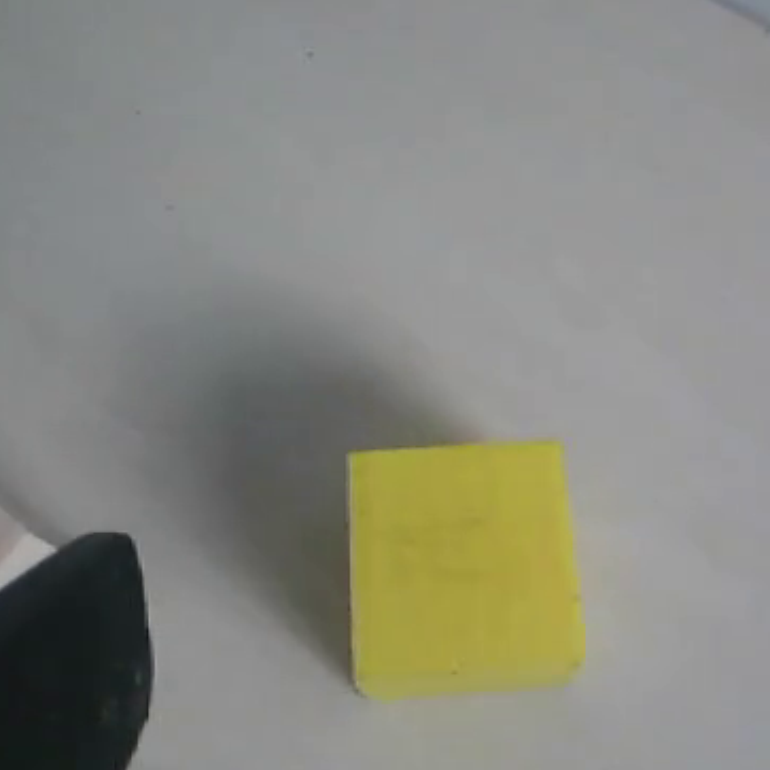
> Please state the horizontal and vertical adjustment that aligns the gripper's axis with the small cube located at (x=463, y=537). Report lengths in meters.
The alignment correction needed for the small cube located at (x=463, y=537) in the gripper frame is 0.014 metres left and 0.081 metres down.
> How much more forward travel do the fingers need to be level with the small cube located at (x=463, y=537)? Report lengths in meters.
0.142 metres along the approach axis.
